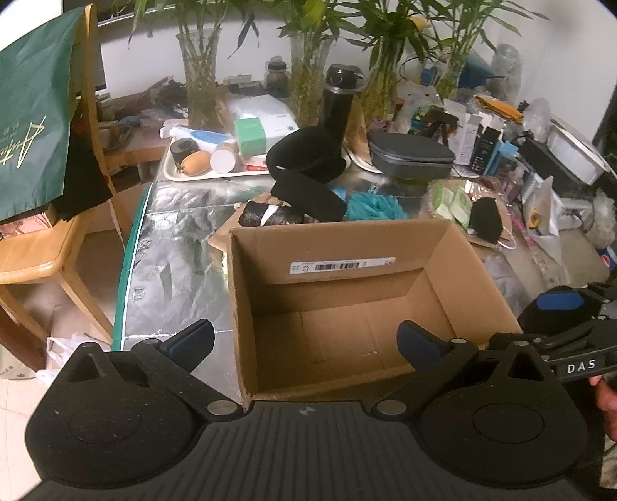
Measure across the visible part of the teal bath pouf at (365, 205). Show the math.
True size ≈ 8.5 cm
Edge pixels: (346, 206), (400, 204)
Size in pixels = √((400 − 346)² + (206 − 204)²) = 54 px
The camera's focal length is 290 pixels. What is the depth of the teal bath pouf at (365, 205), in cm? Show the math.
Distance = focal length × true size ÷ size in pixels = 290 × 8.5 ÷ 54 = 45.6 cm
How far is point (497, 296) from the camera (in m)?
0.249
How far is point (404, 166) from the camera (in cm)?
58.9
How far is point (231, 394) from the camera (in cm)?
31.6
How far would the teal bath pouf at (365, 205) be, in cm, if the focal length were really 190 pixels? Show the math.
Distance = focal length × true size ÷ size in pixels = 190 × 8.5 ÷ 54 = 29.9 cm
